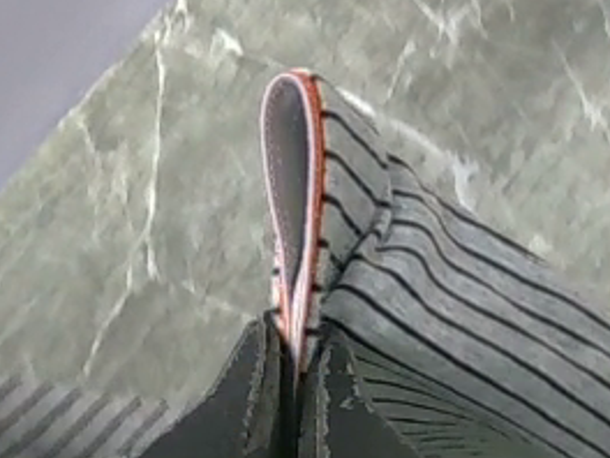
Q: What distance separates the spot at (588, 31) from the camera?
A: 424 millimetres
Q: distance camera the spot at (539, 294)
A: 177 millimetres
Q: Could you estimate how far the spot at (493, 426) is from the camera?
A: 179 millimetres
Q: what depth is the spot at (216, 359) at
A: 457 millimetres
